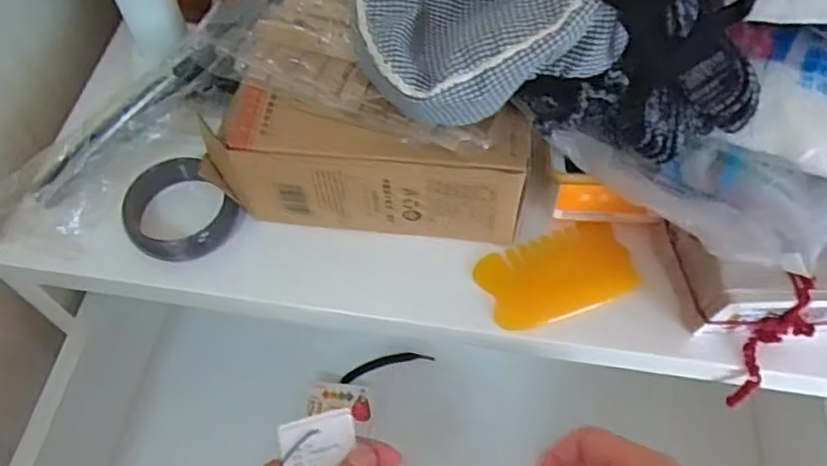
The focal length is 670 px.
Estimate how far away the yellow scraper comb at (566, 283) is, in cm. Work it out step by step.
Endpoints: (493, 305), (631, 255)
True span ≈ 8.9 cm
Span in pixels = √((631 − 493)² + (305 − 255)²) = 147 px
Distance from the camera = focal length × true span ÷ span in pixels = 670 × 8.9 ÷ 147 = 40.6 cm
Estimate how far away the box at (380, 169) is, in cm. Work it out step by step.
Endpoints: (206, 149), (527, 178)
True span ≈ 18.8 cm
Span in pixels = √((527 − 206)² + (178 − 149)²) = 322 px
Distance from the camera = focal length × true span ÷ span in pixels = 670 × 18.8 ÷ 322 = 39.1 cm
